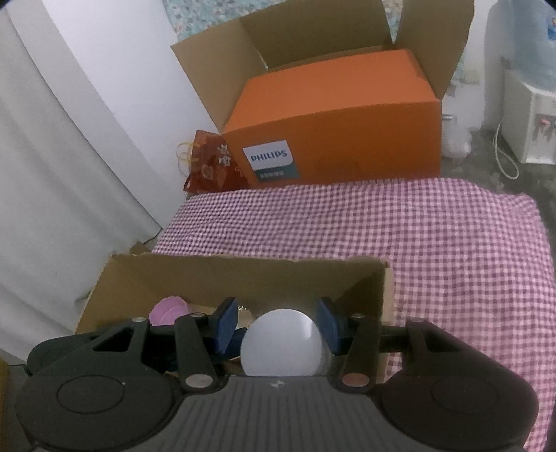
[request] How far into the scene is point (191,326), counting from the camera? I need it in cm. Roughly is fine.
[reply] about 9 cm
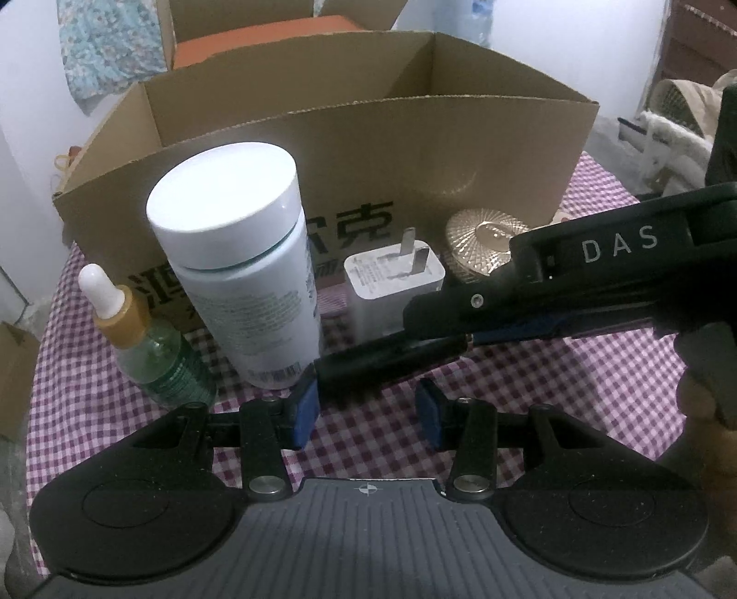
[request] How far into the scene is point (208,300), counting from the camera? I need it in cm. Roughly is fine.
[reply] about 11 cm
